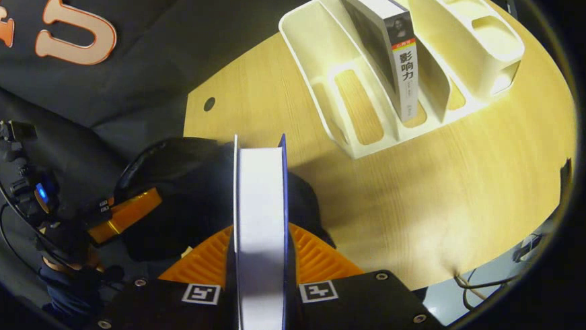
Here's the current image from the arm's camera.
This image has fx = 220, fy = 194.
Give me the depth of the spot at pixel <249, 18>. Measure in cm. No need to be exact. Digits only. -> 45
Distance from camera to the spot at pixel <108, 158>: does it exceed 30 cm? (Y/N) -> Y
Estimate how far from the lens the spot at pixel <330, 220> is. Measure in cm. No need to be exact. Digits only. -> 37
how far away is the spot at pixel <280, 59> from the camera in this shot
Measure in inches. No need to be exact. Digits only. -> 20
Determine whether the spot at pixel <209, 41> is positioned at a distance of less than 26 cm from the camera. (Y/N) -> N
